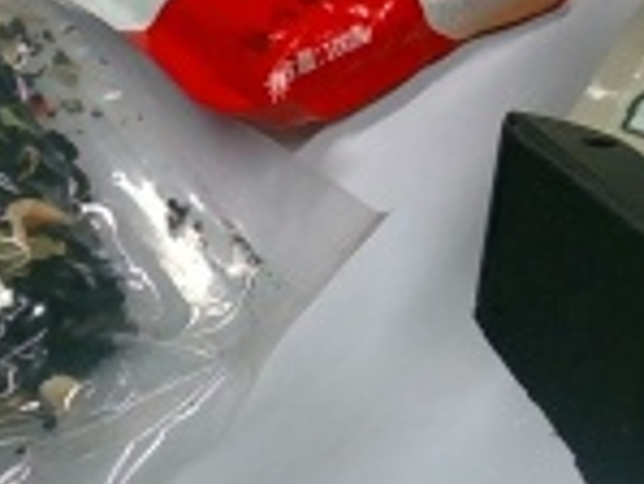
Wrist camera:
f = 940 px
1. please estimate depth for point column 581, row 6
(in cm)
32.4 cm
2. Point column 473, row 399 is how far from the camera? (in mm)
217 mm
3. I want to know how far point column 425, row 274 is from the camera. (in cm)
23.8 cm
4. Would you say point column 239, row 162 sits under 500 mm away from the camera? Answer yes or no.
yes
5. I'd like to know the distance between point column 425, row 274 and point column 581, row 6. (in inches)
5.3 in
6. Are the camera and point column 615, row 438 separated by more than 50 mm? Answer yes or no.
yes
